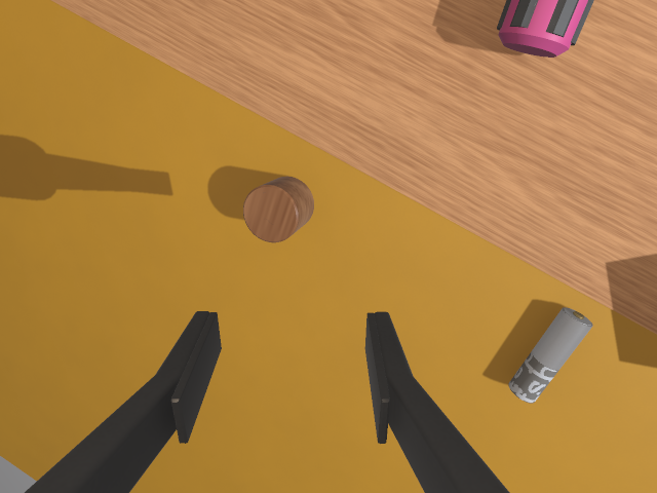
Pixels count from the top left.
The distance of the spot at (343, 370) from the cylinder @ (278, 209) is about 110 mm.
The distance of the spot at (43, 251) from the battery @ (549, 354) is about 315 mm.
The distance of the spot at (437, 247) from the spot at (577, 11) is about 109 mm.
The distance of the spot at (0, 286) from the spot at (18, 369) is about 73 mm.
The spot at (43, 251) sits 283 mm from the camera.
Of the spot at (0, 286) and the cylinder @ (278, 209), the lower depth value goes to the cylinder @ (278, 209).
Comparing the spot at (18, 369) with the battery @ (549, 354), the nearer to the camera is the battery @ (549, 354).
